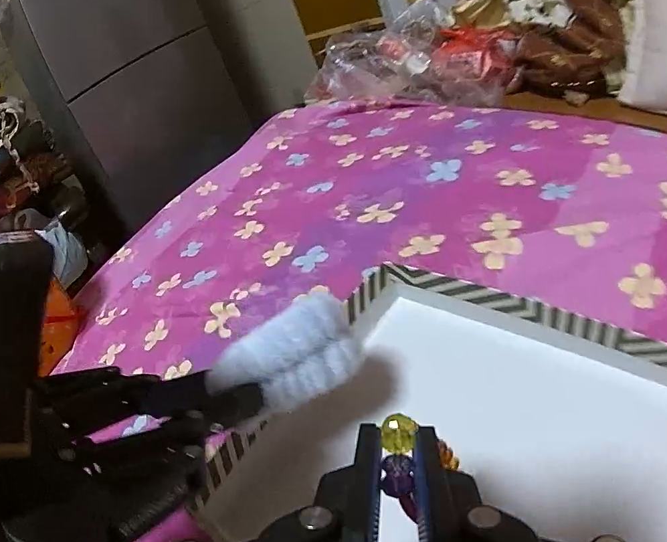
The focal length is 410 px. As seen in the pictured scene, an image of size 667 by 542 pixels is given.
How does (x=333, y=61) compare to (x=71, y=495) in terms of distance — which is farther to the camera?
(x=333, y=61)

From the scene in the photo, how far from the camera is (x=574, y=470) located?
0.572ft

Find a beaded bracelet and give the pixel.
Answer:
(399,433)

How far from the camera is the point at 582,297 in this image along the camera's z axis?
0.261 m

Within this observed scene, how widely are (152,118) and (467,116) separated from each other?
994mm

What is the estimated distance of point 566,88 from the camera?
62.2 cm

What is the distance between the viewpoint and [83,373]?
187mm

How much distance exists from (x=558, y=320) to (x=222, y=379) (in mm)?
200

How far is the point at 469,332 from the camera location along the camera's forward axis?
0.273 metres

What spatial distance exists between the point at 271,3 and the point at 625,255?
4.909 ft

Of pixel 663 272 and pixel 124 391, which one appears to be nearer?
pixel 124 391

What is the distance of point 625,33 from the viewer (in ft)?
1.811

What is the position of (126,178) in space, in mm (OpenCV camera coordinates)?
(-642, -300, 1136)

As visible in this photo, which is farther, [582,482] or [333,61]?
[333,61]

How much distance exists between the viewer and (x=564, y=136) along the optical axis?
457mm

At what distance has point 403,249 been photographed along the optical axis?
14.93 inches

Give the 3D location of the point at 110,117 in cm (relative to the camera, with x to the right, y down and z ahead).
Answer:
(-68.0, -48.0, 104.6)

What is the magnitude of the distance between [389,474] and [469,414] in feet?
0.463
